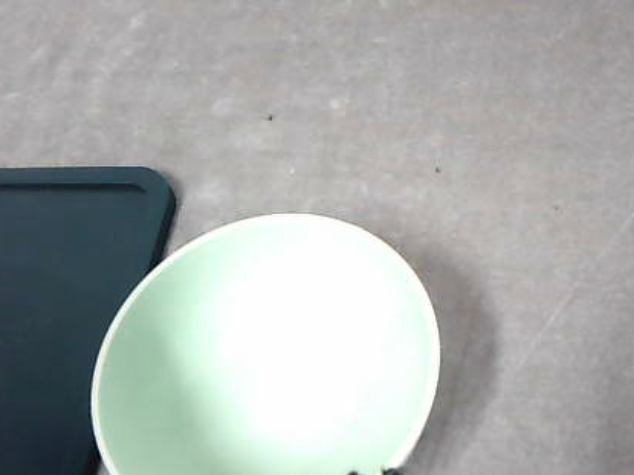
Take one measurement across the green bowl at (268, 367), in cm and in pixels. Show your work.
Actual span ≈ 13.5 cm
Edge pixels: (103, 457), (427, 295)
Span in pixels = sqrt((427 - 103)^2 + (457 - 295)^2) = 362 px
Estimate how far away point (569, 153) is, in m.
0.353
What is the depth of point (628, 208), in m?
0.332
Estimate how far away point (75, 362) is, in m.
0.341
